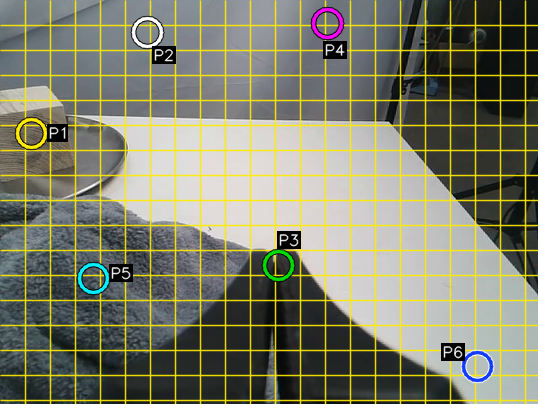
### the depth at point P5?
19.2cm.

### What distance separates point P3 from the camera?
10.5cm.

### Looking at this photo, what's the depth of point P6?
30.6cm.

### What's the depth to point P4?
101.2cm.

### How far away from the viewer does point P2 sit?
100.5cm.

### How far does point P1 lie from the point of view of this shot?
47.1cm.

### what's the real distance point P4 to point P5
95.4cm.

